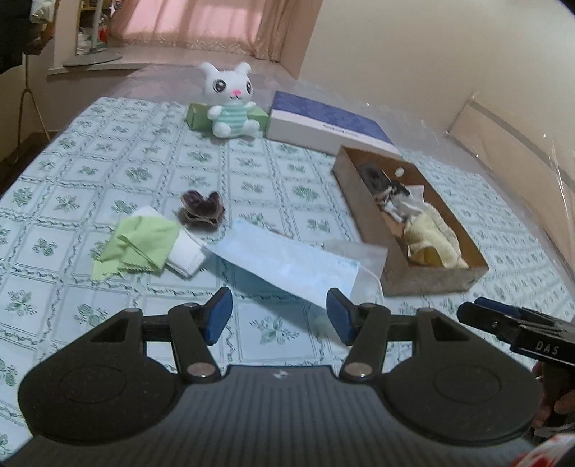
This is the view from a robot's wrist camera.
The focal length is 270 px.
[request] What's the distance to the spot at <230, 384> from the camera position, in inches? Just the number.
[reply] 2.1
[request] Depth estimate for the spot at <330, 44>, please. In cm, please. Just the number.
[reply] 116.2
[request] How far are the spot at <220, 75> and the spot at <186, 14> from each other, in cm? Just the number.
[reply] 164.5
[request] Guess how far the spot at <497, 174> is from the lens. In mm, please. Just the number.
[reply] 1239
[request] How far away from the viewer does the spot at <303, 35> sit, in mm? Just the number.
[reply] 1238
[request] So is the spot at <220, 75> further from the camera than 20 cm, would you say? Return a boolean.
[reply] True
